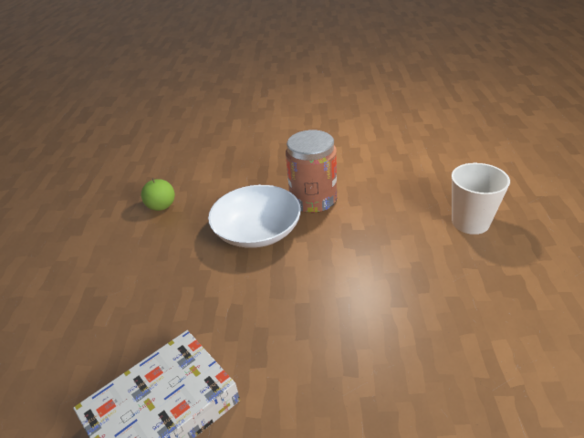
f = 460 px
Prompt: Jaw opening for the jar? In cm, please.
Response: about 8.4 centimetres

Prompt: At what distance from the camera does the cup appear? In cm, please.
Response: about 72.0 centimetres

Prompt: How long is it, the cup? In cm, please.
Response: about 11.5 centimetres

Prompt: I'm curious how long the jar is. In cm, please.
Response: about 14.4 centimetres

